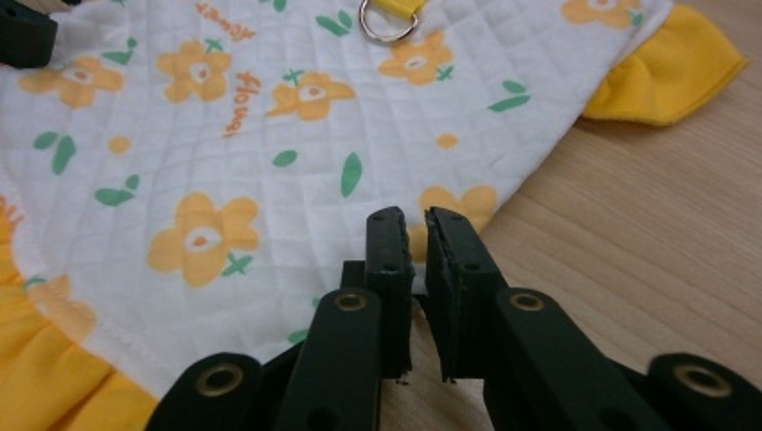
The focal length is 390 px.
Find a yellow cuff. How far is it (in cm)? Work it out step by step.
Pixel: (687, 63)
Opposite edges: (632, 55), (690, 112)
Span in the image = sqrt((690 - 632)^2 + (112 - 55)^2) = 81 px
Actual span: about 2.8 cm
Distance from the camera = focal length * actual span / span in the image = 390 * 2.8 / 81 = 13.5 cm
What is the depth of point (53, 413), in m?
0.090
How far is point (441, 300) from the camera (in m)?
0.081
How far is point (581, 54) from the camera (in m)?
0.131
